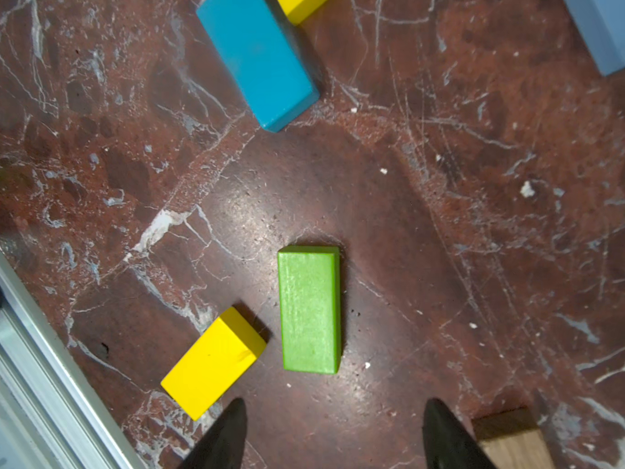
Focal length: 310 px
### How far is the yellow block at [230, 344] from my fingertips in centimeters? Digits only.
9.2

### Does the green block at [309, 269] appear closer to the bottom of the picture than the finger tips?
no

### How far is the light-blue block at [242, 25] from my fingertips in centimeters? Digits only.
15.1

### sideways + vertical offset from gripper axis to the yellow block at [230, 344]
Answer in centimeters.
5.7 left, then 3.6 down

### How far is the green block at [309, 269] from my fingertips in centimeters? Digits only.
6.7

